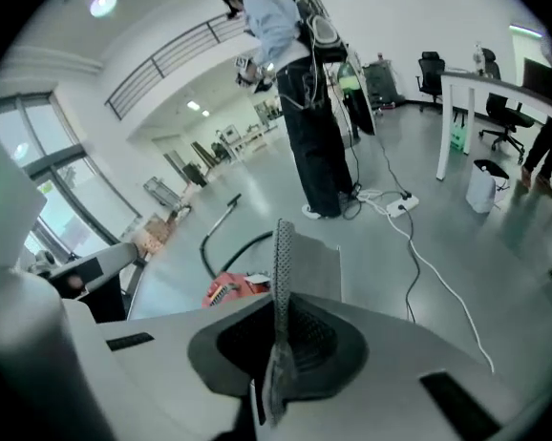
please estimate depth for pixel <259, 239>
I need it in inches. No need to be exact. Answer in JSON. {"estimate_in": 44}
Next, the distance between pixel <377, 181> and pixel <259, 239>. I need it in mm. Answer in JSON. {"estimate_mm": 1048}
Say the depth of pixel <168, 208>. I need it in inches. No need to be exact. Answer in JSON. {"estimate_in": 127}
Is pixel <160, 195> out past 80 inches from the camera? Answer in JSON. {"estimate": true}
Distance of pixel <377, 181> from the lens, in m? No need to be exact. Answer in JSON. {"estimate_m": 0.98}
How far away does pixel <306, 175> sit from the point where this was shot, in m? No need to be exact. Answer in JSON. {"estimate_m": 0.86}
